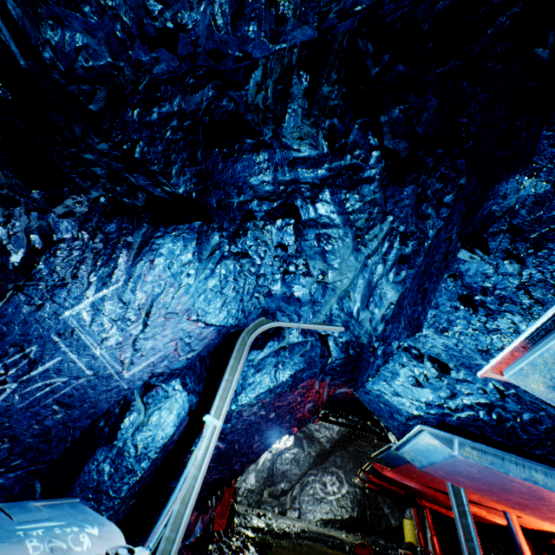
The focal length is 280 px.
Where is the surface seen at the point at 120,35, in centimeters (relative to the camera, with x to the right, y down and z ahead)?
(-106, -163, 187)

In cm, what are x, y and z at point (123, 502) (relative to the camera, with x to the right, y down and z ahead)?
(-199, 291, 359)

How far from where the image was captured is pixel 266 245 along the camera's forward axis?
3838 millimetres

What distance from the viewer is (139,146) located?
3.25 meters

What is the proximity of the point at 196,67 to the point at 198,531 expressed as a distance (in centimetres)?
705

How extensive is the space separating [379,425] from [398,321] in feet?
21.7

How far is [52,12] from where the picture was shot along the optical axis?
5.33ft

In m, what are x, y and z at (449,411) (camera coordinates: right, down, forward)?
(1.82, 1.41, 2.93)

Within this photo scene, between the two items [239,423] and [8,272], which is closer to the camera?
[8,272]

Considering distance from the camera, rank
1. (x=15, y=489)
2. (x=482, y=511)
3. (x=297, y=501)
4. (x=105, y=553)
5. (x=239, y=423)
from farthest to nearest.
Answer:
(x=297, y=501) → (x=482, y=511) → (x=239, y=423) → (x=15, y=489) → (x=105, y=553)

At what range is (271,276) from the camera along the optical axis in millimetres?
4246

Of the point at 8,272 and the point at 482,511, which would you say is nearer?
the point at 8,272

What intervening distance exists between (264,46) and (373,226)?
223cm

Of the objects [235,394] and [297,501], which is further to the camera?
[297,501]

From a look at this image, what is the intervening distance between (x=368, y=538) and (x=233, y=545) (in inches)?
477

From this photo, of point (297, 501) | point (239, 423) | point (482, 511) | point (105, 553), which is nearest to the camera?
point (105, 553)

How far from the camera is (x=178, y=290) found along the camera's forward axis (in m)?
3.74

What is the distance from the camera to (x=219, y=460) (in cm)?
479

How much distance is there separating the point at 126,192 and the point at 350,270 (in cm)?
305

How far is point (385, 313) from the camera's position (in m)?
3.64

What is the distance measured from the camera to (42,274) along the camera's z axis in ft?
9.01

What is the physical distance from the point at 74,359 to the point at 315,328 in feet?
11.0

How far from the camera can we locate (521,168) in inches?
55.4
